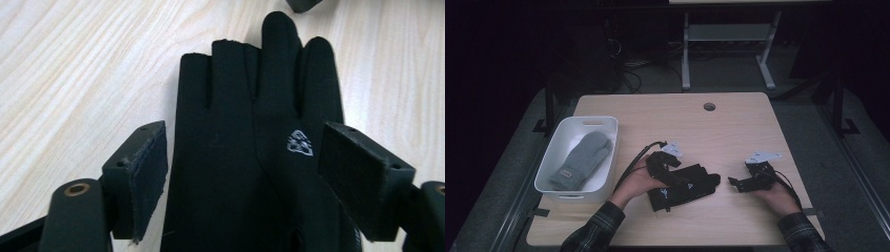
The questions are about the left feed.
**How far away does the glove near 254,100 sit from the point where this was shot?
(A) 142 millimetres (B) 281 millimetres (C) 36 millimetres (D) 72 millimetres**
(A)

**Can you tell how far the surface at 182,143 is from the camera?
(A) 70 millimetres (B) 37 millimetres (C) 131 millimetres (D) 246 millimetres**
(C)

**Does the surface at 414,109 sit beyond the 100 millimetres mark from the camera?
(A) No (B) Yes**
(B)

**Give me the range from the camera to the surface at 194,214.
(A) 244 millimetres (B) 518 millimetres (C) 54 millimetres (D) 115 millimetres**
(D)

